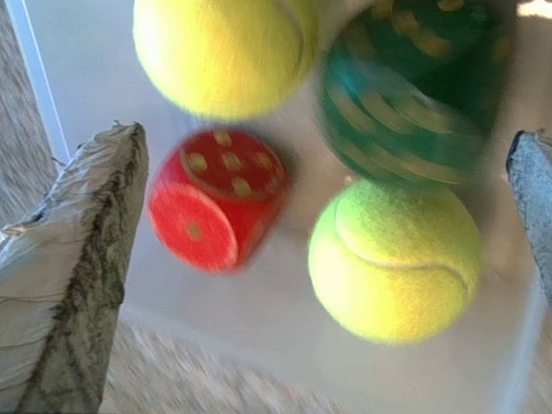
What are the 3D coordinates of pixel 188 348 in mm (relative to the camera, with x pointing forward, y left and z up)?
(393, 62, -98)

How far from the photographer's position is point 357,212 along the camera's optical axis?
203 mm

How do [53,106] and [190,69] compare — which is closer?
[190,69]

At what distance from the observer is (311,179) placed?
0.257 meters

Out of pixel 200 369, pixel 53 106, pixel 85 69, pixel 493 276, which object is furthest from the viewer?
pixel 200 369

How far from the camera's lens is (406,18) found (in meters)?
0.167

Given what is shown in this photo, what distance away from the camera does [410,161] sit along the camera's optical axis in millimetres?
171

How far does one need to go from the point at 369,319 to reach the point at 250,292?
0.134 metres

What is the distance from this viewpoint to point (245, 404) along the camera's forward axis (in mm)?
393

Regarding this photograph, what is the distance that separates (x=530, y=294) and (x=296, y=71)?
138 mm

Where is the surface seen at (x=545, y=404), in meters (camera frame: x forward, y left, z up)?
(0.265, -0.125, -0.092)

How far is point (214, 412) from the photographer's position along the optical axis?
0.421m

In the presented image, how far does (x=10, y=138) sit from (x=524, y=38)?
1.051ft

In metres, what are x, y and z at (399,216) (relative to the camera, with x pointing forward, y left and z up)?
(0.196, -0.042, -0.003)

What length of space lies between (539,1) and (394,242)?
92mm

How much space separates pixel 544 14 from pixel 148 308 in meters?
0.305

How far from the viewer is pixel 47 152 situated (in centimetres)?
36.0

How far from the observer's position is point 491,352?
26.5 cm

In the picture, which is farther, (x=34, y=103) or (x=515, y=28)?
(x=34, y=103)

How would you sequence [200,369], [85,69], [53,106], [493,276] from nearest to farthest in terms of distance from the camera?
[493,276], [85,69], [53,106], [200,369]

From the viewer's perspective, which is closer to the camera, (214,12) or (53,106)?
(214,12)

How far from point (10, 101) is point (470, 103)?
297 mm

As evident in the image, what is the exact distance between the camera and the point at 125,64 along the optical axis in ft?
0.938
